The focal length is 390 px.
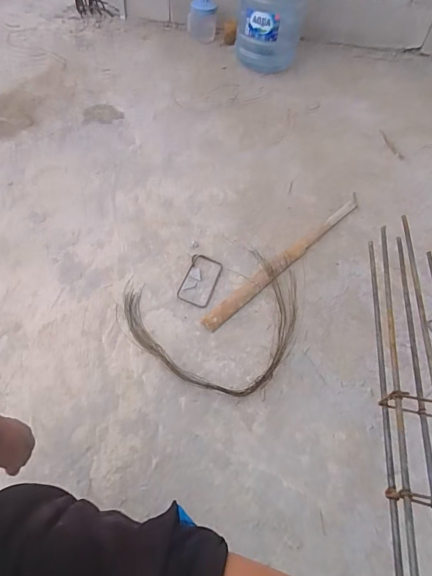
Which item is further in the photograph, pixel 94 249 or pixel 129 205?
pixel 129 205

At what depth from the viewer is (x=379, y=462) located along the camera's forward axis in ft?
2.665

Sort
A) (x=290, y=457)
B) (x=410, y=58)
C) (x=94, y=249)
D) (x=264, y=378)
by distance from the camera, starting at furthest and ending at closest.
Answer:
(x=410, y=58) > (x=94, y=249) > (x=264, y=378) > (x=290, y=457)

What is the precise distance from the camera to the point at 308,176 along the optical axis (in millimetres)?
1374

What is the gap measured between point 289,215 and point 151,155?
59.0cm

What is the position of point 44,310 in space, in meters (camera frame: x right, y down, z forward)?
(-0.457, 0.061, 1.026)

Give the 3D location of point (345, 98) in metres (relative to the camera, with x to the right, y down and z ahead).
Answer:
(0.608, -0.890, 1.821)

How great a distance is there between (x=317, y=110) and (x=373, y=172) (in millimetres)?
566

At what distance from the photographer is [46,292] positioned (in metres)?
1.069

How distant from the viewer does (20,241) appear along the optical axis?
1.211 meters

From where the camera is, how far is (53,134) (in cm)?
160.9

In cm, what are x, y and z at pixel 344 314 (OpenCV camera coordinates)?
(33.3, 7.0, 103.2)

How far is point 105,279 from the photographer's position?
1093mm

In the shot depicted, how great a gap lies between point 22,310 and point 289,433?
73.7cm

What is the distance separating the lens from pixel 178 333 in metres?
0.967

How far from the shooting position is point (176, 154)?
1426 mm

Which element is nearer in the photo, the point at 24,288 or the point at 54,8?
the point at 24,288

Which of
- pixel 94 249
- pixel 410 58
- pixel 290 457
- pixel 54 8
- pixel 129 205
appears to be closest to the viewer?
pixel 290 457

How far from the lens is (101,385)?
887 millimetres

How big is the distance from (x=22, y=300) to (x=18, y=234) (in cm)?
29.1

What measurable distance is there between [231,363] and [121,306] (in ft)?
1.078

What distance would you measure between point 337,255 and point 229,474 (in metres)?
0.674

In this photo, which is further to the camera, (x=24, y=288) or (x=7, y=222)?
(x=7, y=222)
